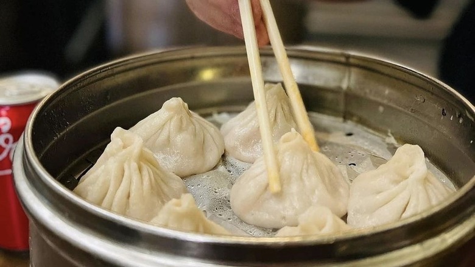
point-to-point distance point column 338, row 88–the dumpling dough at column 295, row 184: 10.5 cm
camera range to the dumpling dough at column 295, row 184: 35.5 cm
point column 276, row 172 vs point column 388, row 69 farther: point column 388, row 69
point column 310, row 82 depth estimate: 45.0 cm
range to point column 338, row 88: 44.3 cm
